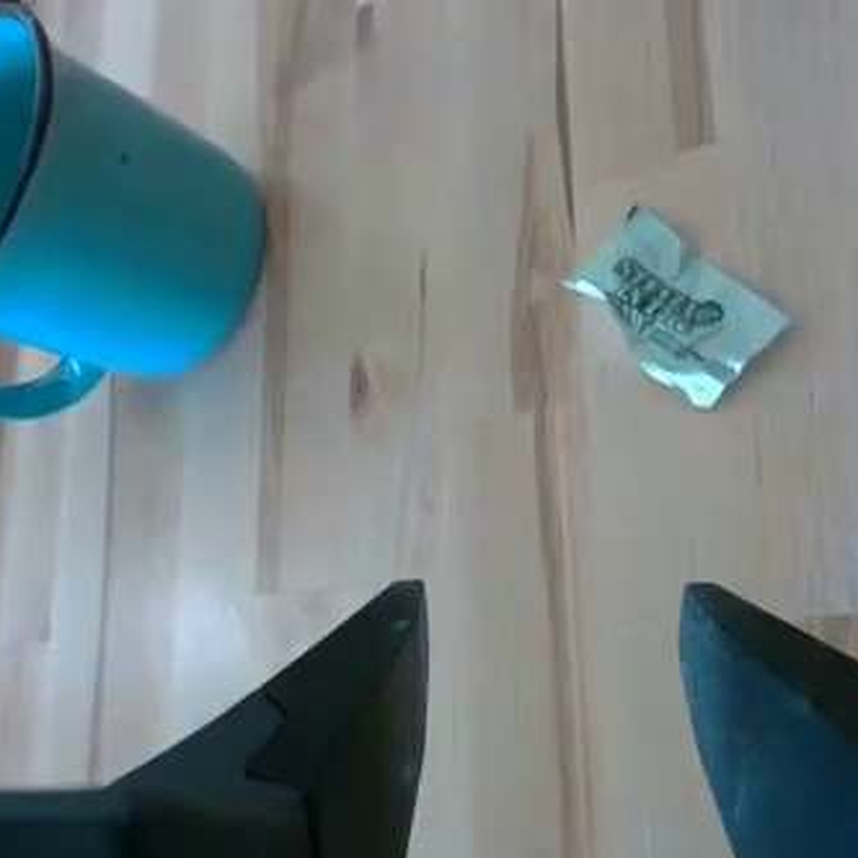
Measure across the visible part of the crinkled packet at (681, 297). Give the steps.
Physical size: about 3.0 cm
Edge pixels: (633, 350), (712, 264)
Apparent size = sqrt((712 - 633)^2 + (350 - 264)^2) = 117 px
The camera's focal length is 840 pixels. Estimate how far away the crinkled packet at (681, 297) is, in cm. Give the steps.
Distance from the camera = focal length * physical size / apparent size = 840 * 3.0 / 117 = 21.5 cm
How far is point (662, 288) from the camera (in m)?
0.223
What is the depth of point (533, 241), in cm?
25.4
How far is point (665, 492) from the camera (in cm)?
21.6
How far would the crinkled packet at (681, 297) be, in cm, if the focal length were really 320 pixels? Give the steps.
Distance from the camera = focal length * physical size / apparent size = 320 * 3.0 / 117 = 8.2 cm
